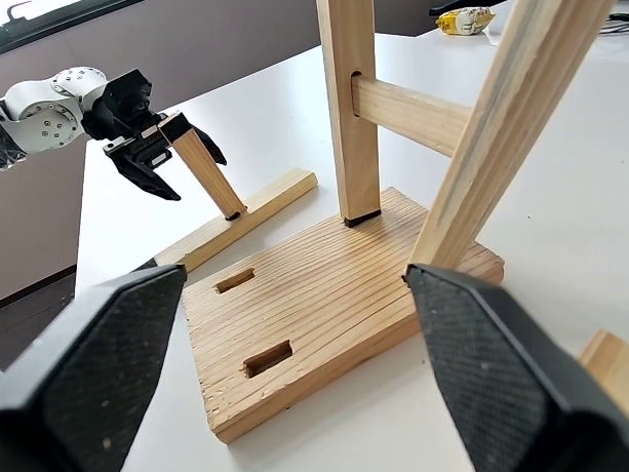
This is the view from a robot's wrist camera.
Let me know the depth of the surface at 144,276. Its depth is about 79 millimeters.
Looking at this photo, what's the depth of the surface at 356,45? 221 millimeters from the camera.
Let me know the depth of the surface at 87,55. Estimated at 1027 millimeters.
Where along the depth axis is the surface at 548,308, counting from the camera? It's 217 millimeters away.
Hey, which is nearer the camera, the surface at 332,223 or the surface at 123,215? I'd say the surface at 332,223.
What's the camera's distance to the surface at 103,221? The surface at 103,221 sits about 444 millimeters away.
